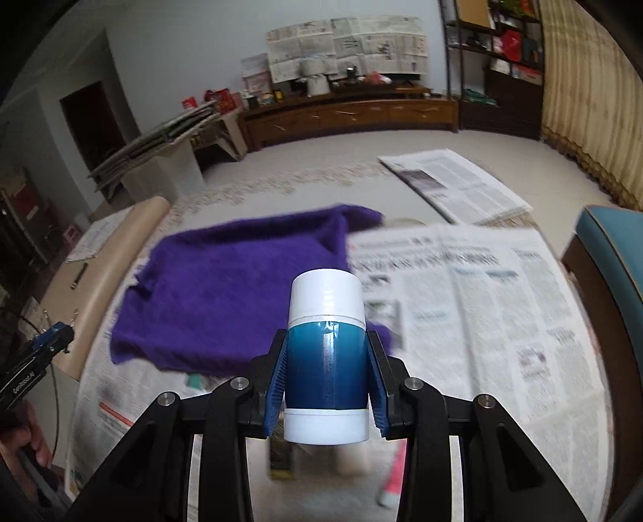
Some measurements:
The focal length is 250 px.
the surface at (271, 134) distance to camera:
181.5 cm
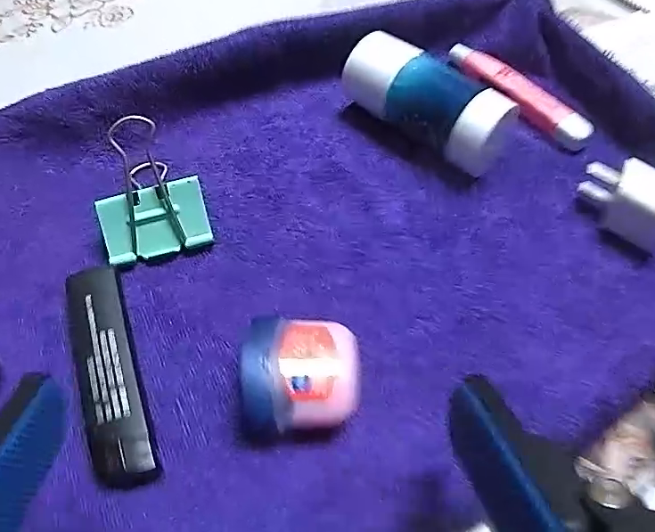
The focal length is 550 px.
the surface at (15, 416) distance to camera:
8.6 cm
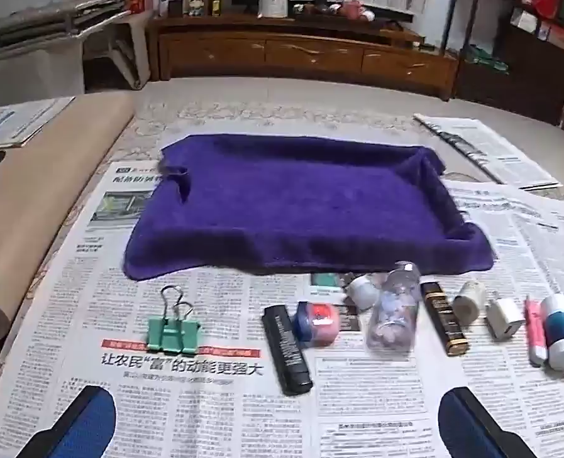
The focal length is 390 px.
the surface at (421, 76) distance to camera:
216.0 cm
